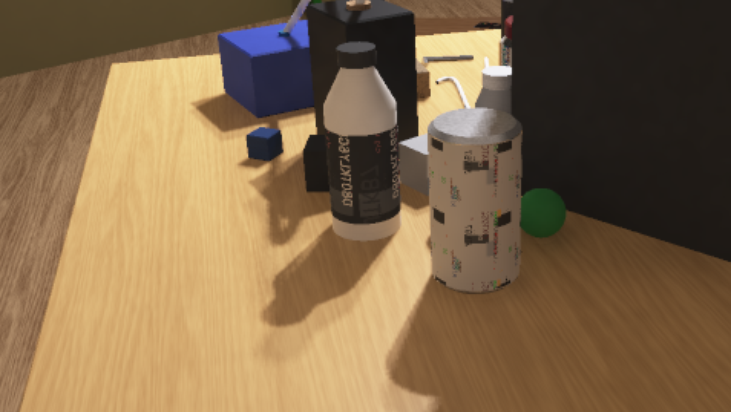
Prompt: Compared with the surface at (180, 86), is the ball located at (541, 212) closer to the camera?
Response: Yep.

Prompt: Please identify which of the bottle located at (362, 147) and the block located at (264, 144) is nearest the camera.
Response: The bottle.

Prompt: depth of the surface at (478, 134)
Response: Roughly 61.6 cm.

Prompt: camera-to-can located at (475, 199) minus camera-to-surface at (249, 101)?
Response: Roughly -40.7 cm.

